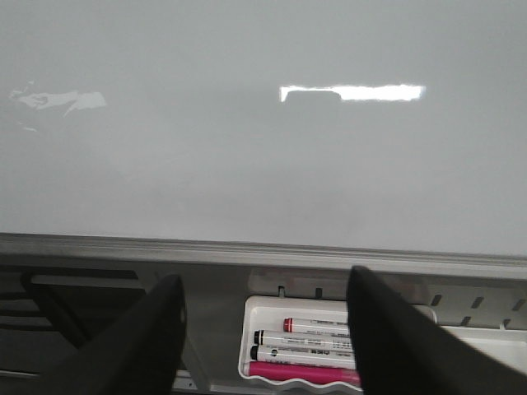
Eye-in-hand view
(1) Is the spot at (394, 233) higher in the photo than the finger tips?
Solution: yes
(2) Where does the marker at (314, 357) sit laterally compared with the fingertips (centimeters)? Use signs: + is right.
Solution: 5.0
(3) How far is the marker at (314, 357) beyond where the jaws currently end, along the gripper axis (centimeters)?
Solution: 21.9
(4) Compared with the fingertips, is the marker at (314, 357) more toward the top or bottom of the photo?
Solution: bottom
